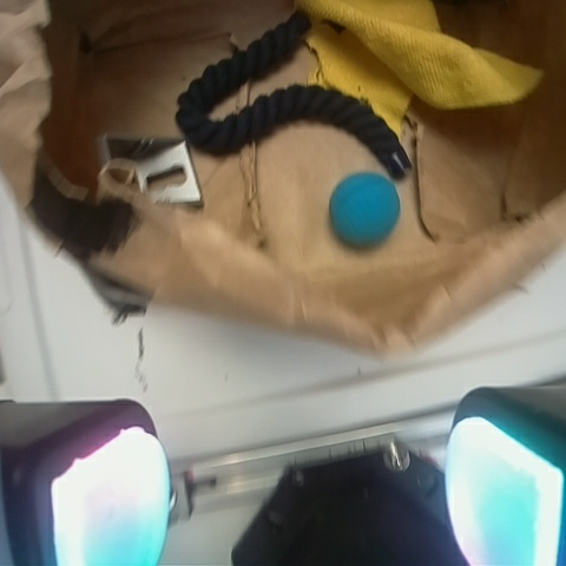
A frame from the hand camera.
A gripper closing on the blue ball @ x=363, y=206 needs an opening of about 42 millimetres.
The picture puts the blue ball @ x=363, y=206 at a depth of 229 millimetres.
